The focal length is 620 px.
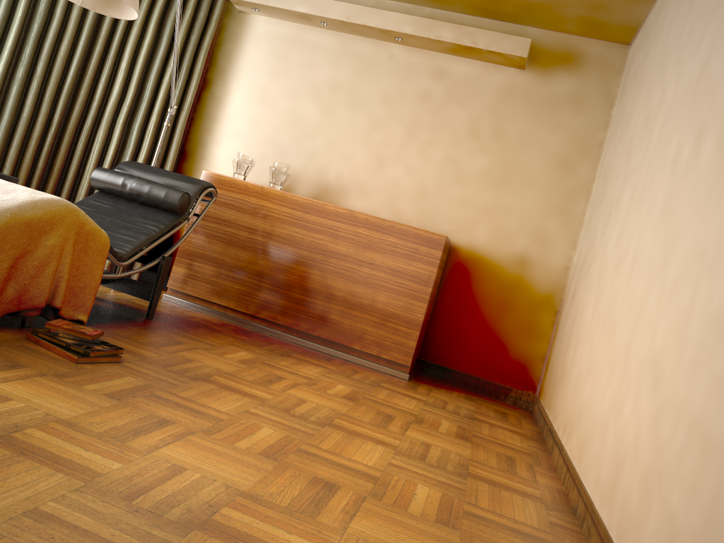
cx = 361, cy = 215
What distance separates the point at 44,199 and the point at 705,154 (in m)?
2.26

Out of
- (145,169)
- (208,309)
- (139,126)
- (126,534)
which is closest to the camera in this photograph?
(126,534)

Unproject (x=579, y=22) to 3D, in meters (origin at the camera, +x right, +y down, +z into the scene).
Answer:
(1.40, -1.24, 4.03)

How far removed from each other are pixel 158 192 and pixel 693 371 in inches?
108

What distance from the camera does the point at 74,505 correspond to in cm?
120

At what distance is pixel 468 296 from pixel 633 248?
1.89 metres

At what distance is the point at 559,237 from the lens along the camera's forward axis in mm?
4075

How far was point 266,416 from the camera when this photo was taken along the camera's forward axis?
2154 mm

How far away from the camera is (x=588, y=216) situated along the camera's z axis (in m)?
3.91

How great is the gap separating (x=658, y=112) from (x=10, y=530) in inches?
101

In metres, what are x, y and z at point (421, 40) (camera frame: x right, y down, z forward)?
(0.41, -1.19, 4.27)

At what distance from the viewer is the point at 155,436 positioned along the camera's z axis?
5.50ft

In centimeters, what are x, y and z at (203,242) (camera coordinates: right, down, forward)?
(-104, 18, 409)

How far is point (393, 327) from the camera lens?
3.78m

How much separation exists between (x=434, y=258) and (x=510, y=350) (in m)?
0.85

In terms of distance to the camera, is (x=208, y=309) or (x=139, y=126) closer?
(x=208, y=309)

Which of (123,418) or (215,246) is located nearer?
(123,418)

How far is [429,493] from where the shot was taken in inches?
73.0

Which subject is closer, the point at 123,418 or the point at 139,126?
the point at 123,418

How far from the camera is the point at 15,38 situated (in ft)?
12.6

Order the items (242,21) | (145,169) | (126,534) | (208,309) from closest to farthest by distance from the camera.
(126,534), (145,169), (208,309), (242,21)

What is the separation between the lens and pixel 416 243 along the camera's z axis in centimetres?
381

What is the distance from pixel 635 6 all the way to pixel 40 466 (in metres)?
3.68
